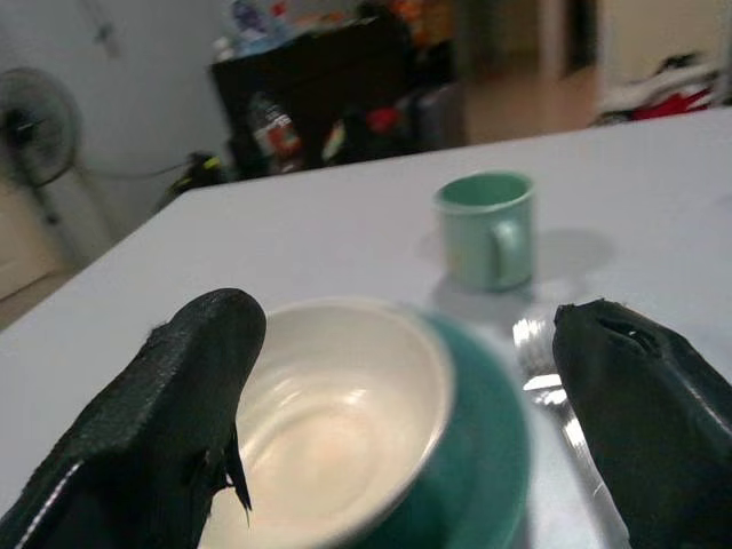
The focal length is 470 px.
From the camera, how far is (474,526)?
0.204 m

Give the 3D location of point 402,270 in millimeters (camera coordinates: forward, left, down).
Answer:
(444, -30, -4)

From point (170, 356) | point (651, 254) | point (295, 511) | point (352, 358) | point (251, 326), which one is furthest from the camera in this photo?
point (651, 254)

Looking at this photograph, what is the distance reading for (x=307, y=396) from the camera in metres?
0.283

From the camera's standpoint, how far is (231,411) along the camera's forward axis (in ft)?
0.280

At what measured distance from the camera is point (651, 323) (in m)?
0.077

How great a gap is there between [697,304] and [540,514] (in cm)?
20.1

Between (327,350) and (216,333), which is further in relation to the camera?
(327,350)

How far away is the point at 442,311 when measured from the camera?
1.238ft

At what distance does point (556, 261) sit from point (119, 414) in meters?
0.397

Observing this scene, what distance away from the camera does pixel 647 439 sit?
0.069 m

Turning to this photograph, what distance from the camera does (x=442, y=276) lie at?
422mm

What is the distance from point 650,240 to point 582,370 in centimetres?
37.8

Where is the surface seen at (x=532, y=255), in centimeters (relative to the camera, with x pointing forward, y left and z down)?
(38.2, -13.3, -1.5)

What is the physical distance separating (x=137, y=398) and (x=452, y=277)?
0.369 meters

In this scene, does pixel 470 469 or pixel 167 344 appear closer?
pixel 167 344

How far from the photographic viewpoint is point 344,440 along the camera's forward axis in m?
0.257

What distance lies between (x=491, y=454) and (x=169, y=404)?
0.200m

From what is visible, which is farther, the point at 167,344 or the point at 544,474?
the point at 544,474

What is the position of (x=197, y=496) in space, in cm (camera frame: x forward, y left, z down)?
(6.9, 2.6, 3.3)

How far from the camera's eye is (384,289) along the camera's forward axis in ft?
1.389

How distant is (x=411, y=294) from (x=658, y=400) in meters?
0.340

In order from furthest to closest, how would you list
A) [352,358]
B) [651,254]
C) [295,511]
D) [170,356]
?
[651,254], [352,358], [295,511], [170,356]
